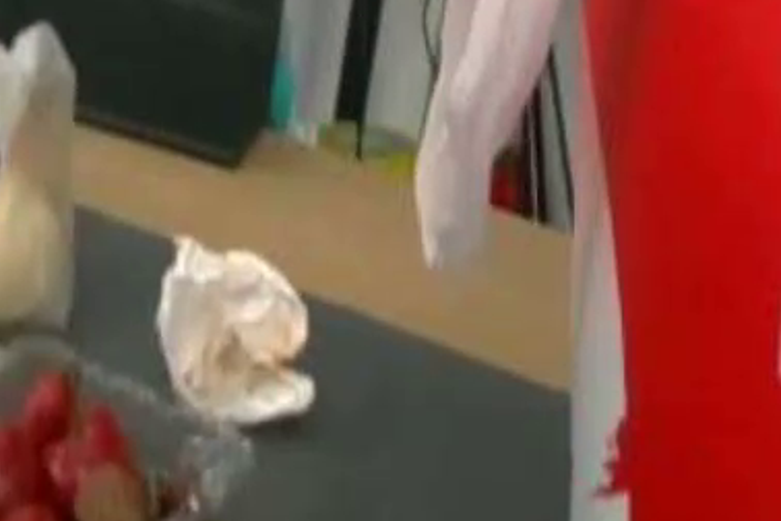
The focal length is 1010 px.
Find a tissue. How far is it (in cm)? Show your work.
Pixel: (234, 313)
Edge pixels: (160, 336), (306, 323)
Size in the image = sqrt((306 - 160)^2 + (336 - 323)^2) = 147 px
True size ≈ 6.7 cm
Depth = focal length * true size / size in the image = 1010 * 6.7 / 147 = 46.0 cm
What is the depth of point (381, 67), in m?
1.918
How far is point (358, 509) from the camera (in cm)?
41.6
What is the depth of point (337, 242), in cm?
67.1
